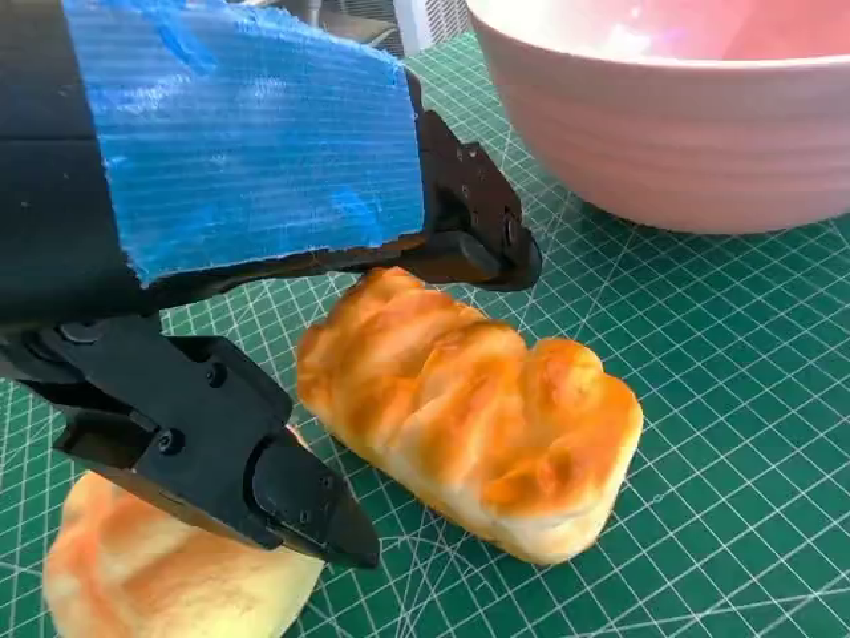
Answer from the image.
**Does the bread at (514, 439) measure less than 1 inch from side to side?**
Nope.

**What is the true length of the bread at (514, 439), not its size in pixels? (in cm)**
10.3 centimetres or so.

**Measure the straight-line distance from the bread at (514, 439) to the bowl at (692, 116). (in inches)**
My estimate is 3.9 inches.

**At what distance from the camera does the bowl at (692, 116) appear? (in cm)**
13.8 centimetres.

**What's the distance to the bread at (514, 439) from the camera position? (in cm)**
13.5 centimetres.

